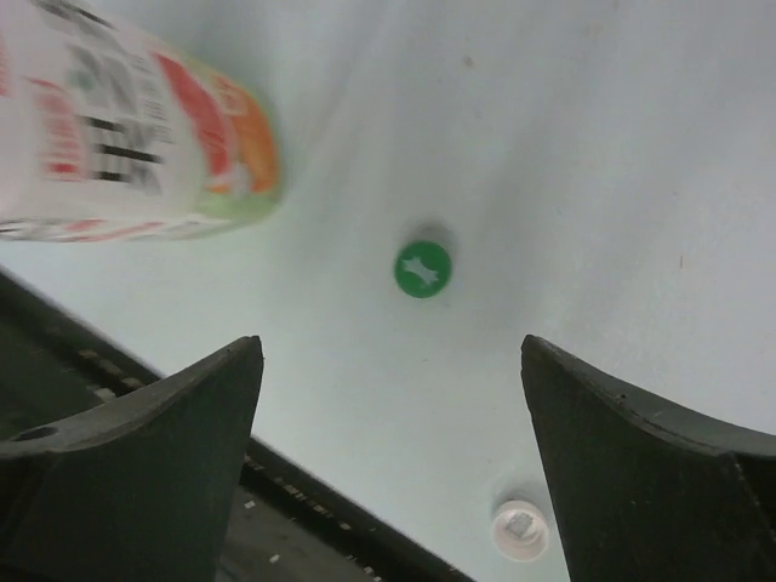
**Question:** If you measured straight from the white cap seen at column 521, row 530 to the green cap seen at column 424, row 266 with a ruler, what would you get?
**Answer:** about 157 mm

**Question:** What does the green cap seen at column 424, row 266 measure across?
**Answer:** about 31 mm

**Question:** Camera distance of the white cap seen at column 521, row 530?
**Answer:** about 263 mm

